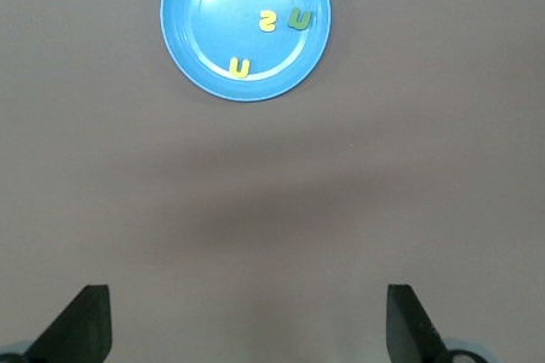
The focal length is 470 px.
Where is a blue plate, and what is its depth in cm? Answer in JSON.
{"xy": [245, 4], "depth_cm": 56.0}
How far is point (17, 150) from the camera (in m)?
0.588
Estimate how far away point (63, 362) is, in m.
0.117
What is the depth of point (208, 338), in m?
0.648
